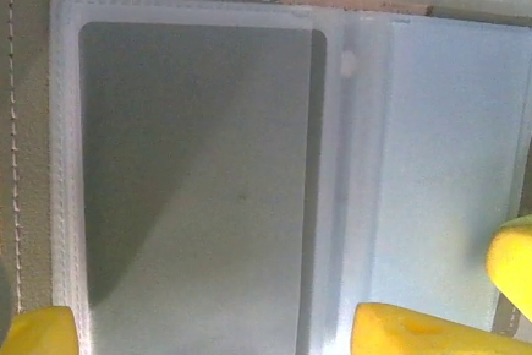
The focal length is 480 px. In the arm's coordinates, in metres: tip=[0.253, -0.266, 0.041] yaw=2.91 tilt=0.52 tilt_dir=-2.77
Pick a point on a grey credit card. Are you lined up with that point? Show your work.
Grey credit card: pixel (191, 222)
Where the gripper would land: (187, 301)
Offset right in the picture ≈ 0.001 m
Offset up in the picture ≈ 0.018 m
Picture right, in the arm's axes = (cos(yaw), sin(yaw)) = (cos(2.91), sin(2.91)) = (-0.973, 0.230)
Picture up, in the arm's axes = (-sin(yaw), cos(yaw)) = (-0.230, -0.973)
Move = offset right * picture right + offset up * picture up = 0.001 * (-0.973, 0.230) + 0.018 * (-0.230, -0.973) = (-0.005, -0.017) m
New position = tip + move = (0.253, -0.266) + (-0.005, -0.017) = (0.248, -0.283) m
Length of the move = sqrt((-0.005)^2 + (-0.017)^2) = 0.018 m
Lined up (within 0.02 m)? 0.018 < 0.02, so yes
